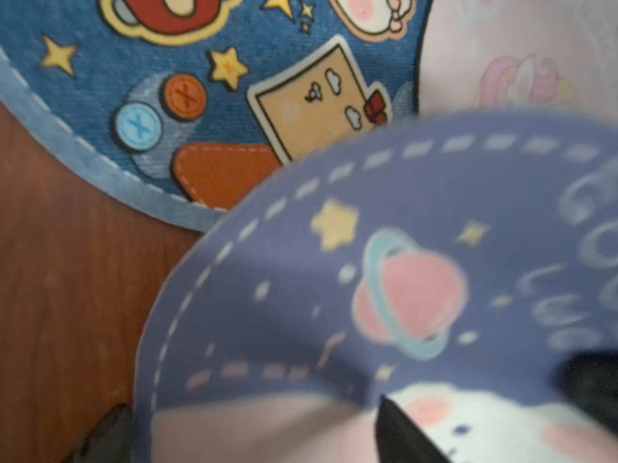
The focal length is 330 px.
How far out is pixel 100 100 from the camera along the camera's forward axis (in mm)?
83

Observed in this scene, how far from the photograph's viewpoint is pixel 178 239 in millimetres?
96

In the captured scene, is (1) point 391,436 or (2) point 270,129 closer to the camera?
(1) point 391,436

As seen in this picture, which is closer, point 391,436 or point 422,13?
point 391,436

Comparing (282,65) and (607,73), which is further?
(607,73)

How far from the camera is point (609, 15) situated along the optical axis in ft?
0.741

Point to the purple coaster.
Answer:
(427, 305)

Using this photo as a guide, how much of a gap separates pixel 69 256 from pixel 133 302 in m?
0.021

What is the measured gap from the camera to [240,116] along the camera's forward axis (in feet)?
0.344

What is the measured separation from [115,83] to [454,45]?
143 mm

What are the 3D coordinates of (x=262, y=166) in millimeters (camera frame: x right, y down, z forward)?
(-16, -21, 109)

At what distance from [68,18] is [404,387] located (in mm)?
142

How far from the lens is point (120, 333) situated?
0.088 meters

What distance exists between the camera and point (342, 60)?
0.413 feet

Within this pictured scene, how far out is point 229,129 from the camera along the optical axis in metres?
0.103

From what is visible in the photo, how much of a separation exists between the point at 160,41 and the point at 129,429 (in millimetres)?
102

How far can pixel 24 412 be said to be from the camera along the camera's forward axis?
7.5 centimetres

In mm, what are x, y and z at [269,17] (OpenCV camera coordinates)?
(-14, -68, 110)
